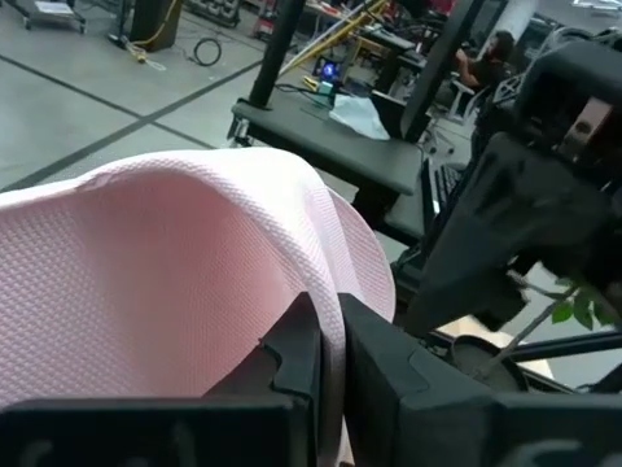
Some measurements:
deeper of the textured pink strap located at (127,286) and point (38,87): point (38,87)
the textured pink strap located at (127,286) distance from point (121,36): 445.6 cm
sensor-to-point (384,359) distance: 6.9 cm
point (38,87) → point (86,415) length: 341.7 cm
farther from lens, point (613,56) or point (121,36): point (121,36)
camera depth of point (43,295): 12.4 cm
